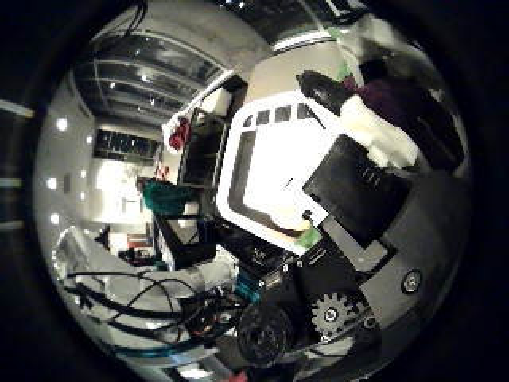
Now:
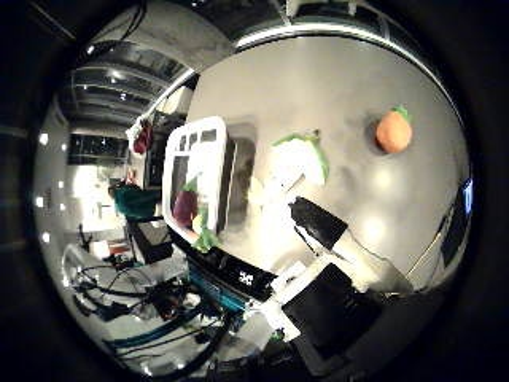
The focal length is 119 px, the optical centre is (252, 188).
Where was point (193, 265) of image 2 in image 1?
[246, 272]
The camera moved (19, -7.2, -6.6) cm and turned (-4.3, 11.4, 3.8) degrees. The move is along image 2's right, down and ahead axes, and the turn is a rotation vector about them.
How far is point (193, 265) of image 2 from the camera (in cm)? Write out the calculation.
Match in image 1: (246, 272)
Lens distortion: too large to triangulate
Depth: about 44.6 cm
